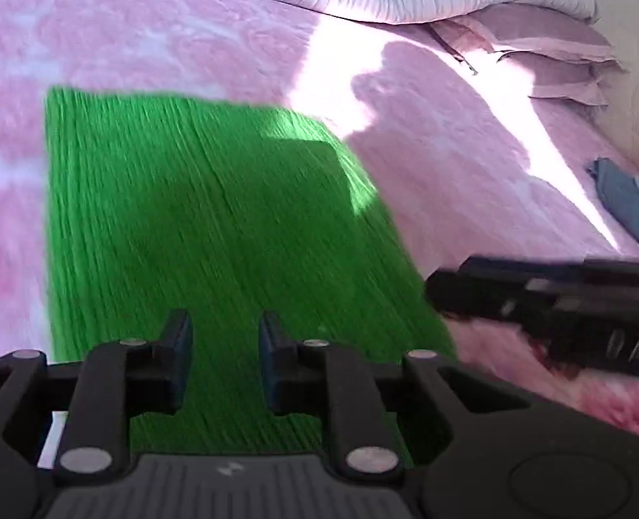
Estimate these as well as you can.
Operator: Say which is nearer to the lens: the spot at (443, 99) or the spot at (143, 157).
Robot: The spot at (143, 157)
Operator: How far is the spot at (132, 130) located from the spot at (304, 356)?
Robot: 7.4 inches
Operator: If you measured from the camera, would the spot at (435, 244) or the spot at (304, 356) be closer?
Robot: The spot at (304, 356)
Operator: Say whether the spot at (367, 445) sits closer to the lens than the spot at (132, 130) does.
Robot: Yes
Operator: In this picture, how far from the camera is the spot at (112, 298)?
Robot: 7.0 inches
